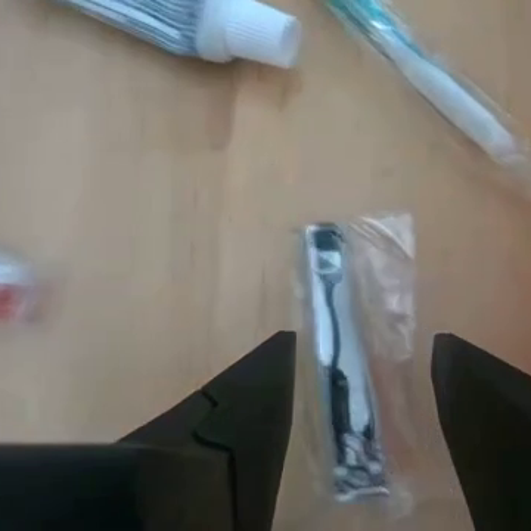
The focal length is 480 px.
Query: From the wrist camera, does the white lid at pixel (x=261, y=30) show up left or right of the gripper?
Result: Left
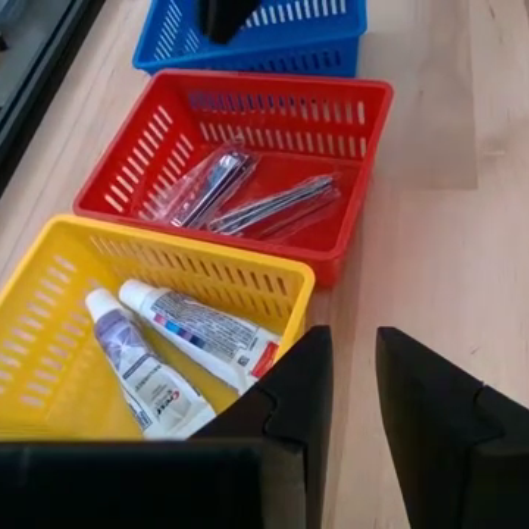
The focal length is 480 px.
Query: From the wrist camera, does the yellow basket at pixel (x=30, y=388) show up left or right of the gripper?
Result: Left
